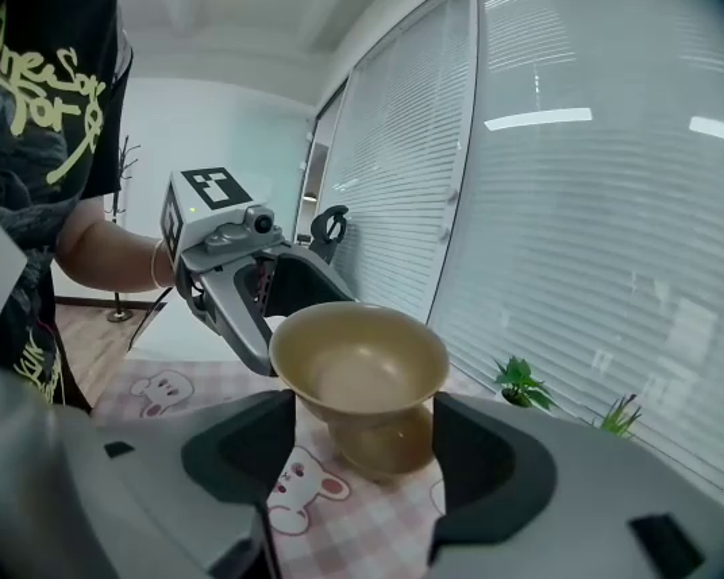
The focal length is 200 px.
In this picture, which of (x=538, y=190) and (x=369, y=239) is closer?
(x=538, y=190)

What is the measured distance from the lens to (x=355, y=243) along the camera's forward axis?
0.871m

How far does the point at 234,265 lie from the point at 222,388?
0.616 ft

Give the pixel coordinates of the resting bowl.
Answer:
[389, 446]

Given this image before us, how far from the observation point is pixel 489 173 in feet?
1.238

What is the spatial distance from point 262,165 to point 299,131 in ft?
1.772

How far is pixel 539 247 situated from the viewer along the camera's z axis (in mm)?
299

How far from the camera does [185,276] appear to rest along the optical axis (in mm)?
135

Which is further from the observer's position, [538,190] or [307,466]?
[538,190]

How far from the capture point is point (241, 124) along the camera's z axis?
1.535 m

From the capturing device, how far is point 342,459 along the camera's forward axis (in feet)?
0.572

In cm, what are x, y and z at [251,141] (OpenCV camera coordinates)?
(-109.2, -148.5, 163.3)

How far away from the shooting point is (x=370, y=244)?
0.769m

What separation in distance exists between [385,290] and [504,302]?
38.0cm

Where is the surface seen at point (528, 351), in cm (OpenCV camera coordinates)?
(30.9, 11.3, 30.4)

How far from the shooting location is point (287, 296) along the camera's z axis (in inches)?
8.69

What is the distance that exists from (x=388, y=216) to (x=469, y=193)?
311 millimetres

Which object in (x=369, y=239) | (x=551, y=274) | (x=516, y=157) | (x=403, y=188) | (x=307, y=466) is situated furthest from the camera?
(x=369, y=239)
